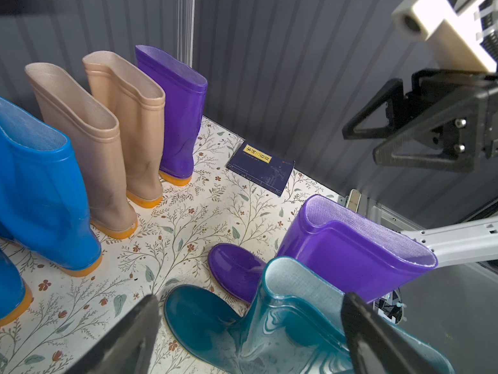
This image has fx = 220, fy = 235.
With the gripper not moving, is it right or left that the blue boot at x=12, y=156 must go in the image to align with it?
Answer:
Right
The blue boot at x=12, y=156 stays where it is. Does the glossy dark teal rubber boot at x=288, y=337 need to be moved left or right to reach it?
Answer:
Left
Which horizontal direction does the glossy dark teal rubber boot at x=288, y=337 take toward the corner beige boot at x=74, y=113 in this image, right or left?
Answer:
Left
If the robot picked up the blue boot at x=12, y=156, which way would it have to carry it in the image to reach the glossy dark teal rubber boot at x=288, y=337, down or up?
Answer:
Down
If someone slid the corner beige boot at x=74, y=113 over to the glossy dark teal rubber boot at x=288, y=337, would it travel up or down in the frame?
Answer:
Down
